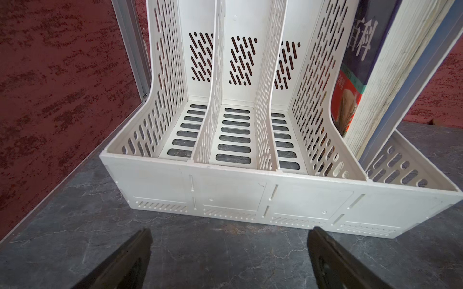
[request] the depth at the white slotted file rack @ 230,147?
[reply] ~287 millimeters.
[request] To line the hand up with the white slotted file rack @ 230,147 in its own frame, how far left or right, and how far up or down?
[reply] Right 2 millimeters, down 46 millimeters.
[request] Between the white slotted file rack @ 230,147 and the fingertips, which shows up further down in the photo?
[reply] The fingertips.
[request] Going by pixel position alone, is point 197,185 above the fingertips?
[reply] Yes.
